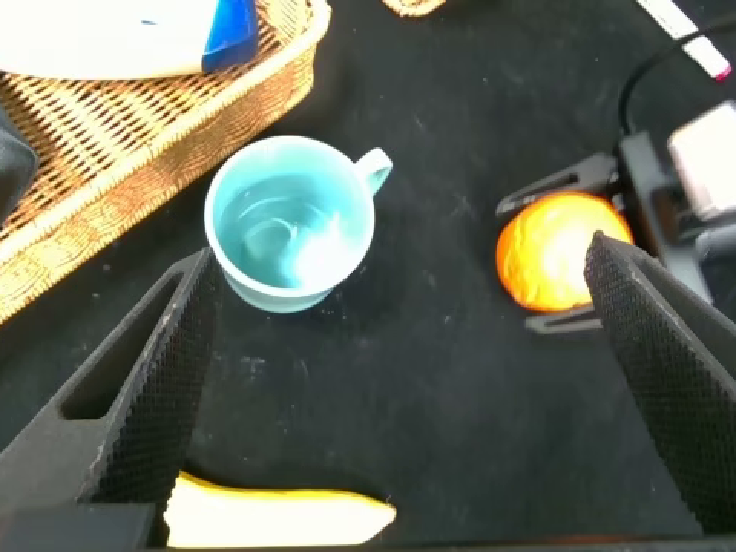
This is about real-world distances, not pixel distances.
The distance from the spot at pixel (354, 404) to the spot at pixel (690, 408) is 0.242 m.
In camera coordinates, the spot at pixel (430, 371) has a depth of 0.326 m.
Out of the spot at pixel (707, 163) and the spot at pixel (488, 367), closest to the camera is the spot at pixel (707, 163).
